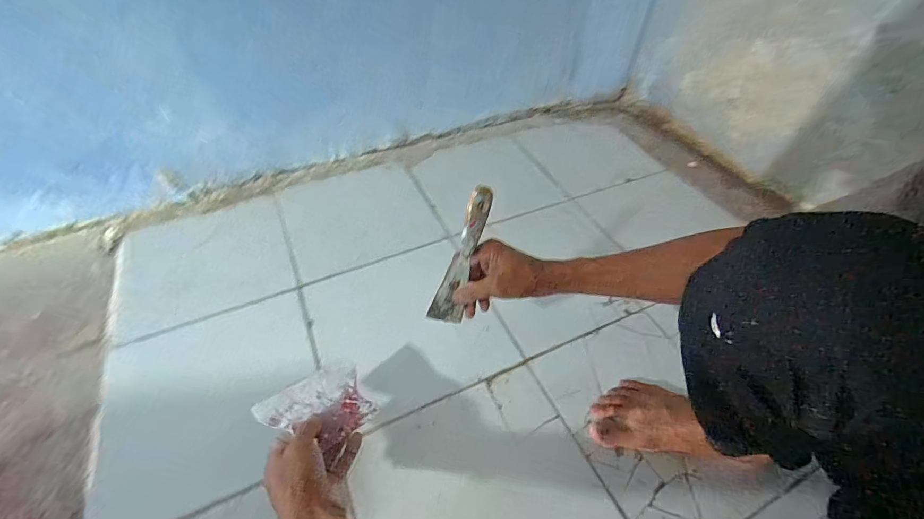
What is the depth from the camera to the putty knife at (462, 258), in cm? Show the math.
Opposite edges: (488, 186), (442, 321)
Real size across the line of sight ≈ 17.3 cm
Apparent size = √((488 − 442)² + (321 − 186)²) = 143 px
Focal length ≈ 390 px
Depth = focal length × real size ÷ apparent size = 390 × 17.3 ÷ 143 = 47.2 cm
